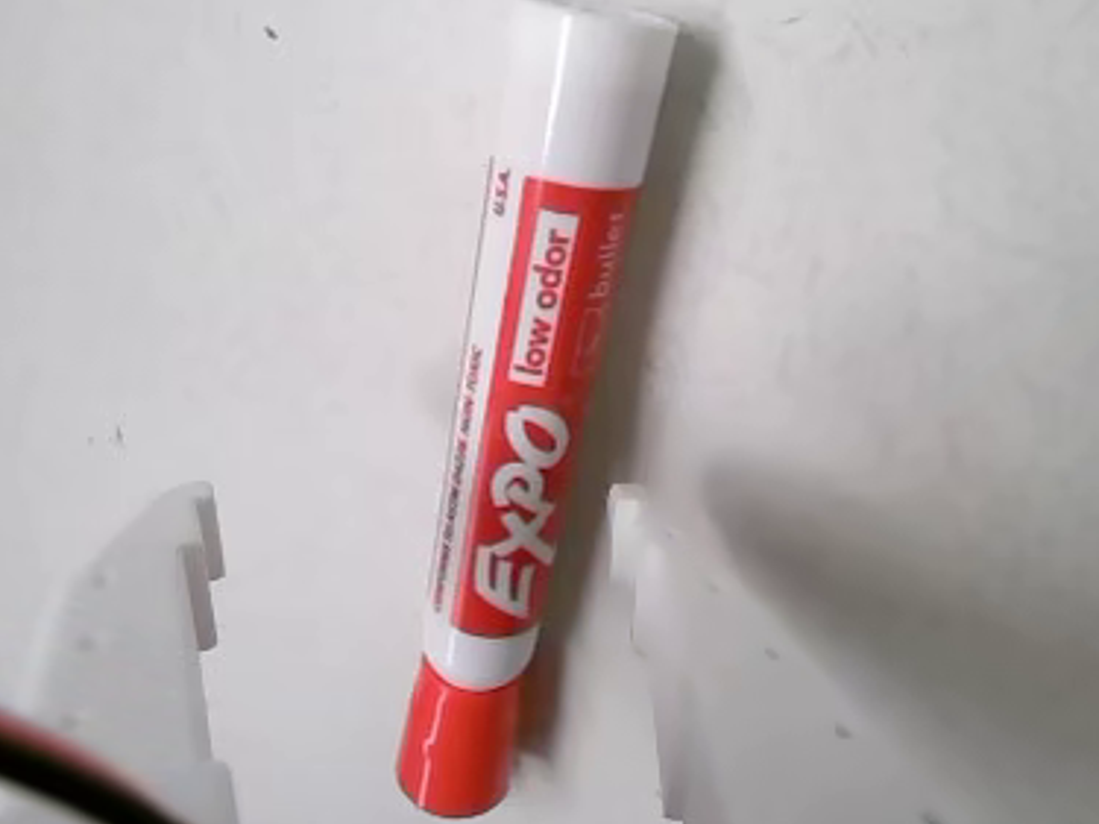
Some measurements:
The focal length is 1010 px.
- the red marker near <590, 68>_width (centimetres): 1.6
